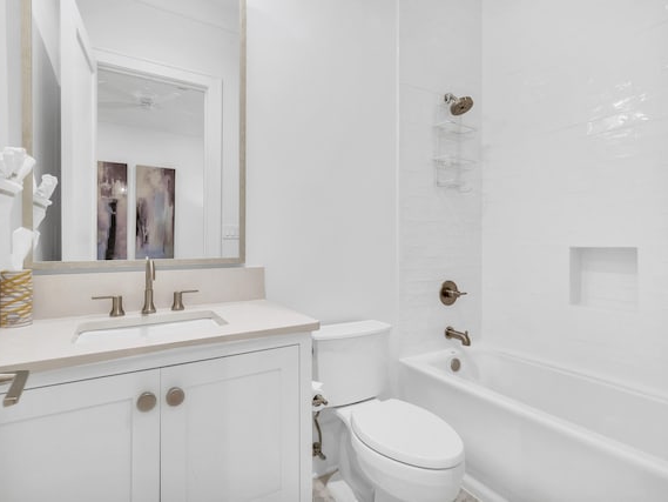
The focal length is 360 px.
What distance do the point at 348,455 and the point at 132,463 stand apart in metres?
1.12

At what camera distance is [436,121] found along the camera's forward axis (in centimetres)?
215

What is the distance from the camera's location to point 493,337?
233 centimetres

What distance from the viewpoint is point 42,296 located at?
1.17m

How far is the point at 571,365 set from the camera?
196 centimetres

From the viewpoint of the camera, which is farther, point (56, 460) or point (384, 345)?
point (384, 345)

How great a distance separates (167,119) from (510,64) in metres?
2.02

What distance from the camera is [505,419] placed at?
1.48 meters

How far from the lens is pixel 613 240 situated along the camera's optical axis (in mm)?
1800

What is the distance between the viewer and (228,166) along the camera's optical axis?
152 cm

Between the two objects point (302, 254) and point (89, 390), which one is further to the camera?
point (302, 254)

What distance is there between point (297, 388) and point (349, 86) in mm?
1466

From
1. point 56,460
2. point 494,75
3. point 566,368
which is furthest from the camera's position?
point 494,75

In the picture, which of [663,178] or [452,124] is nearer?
[663,178]

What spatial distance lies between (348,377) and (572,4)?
224cm

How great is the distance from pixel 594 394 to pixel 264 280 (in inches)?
66.6

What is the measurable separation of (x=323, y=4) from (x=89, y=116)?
119 cm

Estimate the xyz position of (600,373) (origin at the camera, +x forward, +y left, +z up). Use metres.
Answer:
(1.85, -1.34, -0.61)

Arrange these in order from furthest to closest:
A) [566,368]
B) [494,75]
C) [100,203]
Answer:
[494,75]
[566,368]
[100,203]

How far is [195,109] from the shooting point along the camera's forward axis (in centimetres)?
147

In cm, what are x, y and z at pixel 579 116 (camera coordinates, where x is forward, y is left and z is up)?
(191, -128, 70)

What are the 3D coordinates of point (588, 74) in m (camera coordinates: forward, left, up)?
(1.88, -1.30, 0.90)

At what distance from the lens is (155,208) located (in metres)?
1.39
